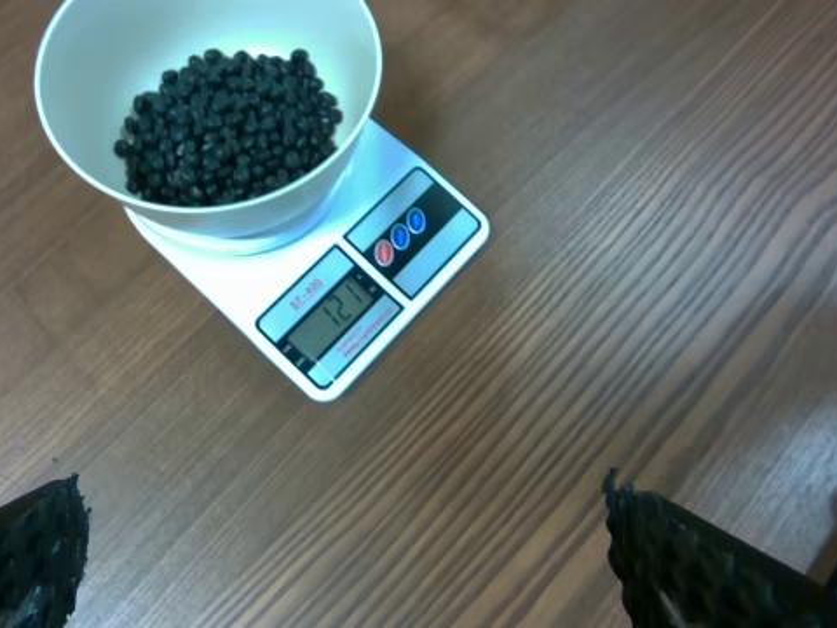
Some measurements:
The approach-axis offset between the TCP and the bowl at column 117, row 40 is 10.8 in.
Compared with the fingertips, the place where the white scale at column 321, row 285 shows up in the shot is higher.
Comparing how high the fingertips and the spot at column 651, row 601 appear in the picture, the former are higher.
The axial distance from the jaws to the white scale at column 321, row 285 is 9.1 in.
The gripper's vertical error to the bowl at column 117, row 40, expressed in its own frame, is 2.8 in up.
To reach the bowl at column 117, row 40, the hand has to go left.
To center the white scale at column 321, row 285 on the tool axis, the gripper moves 0.9 in to the left and 2.2 in down.
